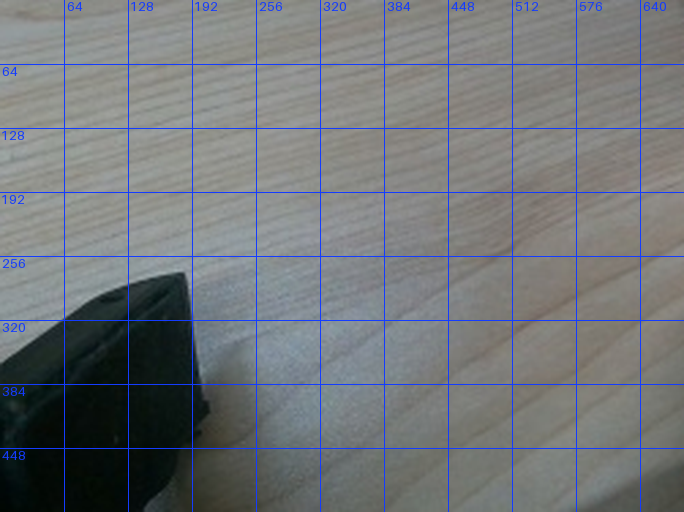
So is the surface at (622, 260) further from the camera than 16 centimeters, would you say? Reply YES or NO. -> NO
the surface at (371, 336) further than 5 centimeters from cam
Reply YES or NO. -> YES
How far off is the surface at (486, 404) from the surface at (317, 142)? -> 6.8 centimeters
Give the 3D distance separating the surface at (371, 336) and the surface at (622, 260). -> 5.4 centimeters
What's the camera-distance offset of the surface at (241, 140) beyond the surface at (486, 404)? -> 3.2 centimeters
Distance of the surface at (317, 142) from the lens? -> 13.6 centimeters
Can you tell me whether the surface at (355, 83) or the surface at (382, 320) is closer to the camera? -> the surface at (382, 320)
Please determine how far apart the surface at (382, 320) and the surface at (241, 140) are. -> 5.4 centimeters
